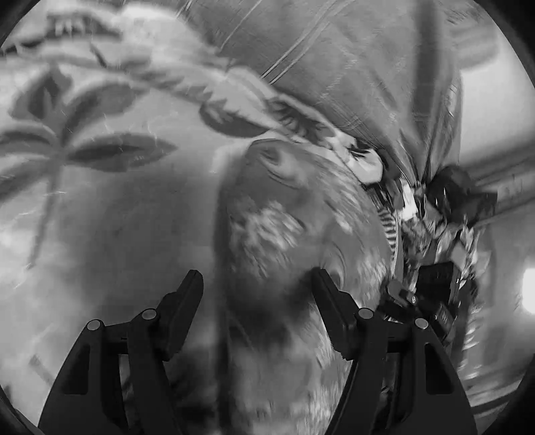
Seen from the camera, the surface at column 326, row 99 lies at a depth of 25.4 cm.
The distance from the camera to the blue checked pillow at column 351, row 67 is 21.5 cm.
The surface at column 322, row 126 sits 27.6 cm from the camera.
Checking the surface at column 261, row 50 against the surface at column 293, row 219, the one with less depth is the surface at column 293, row 219.
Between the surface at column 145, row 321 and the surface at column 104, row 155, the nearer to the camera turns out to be the surface at column 145, row 321.
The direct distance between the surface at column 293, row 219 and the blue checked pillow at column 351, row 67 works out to 26.2 cm.
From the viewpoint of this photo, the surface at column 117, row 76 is 10.4 cm away.
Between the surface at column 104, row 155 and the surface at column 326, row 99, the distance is 28.6 cm.
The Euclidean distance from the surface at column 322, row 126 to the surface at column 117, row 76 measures 27.1 cm.
